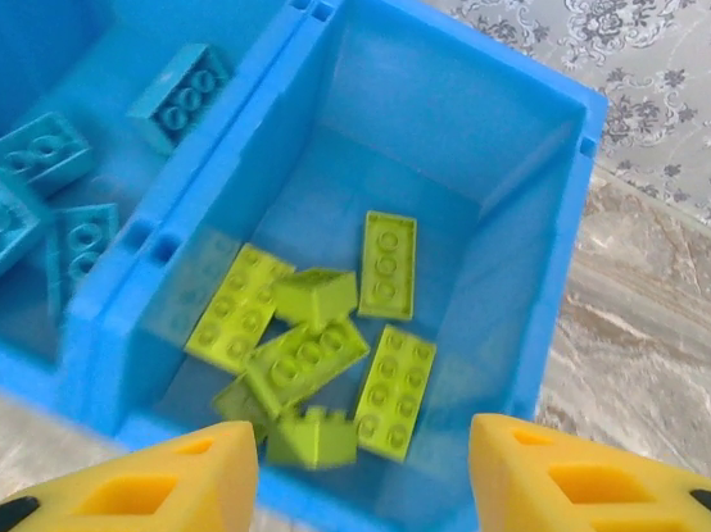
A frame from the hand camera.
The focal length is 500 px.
The small blue brick at (180, 96) is the target. Which way does the light blue lego at (45, 151) have to move in the image to reach it, right or left? Answer in JSON.
Answer: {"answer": "right"}
What's the vertical direction in the image for the gripper to retreat from the small blue brick at (180, 96)? Answer in JSON.
Answer: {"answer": "down"}
